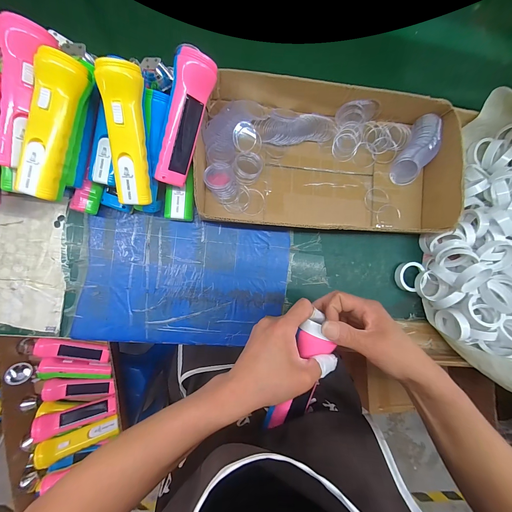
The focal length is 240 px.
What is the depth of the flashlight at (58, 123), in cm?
27.5
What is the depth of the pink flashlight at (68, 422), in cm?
56.3
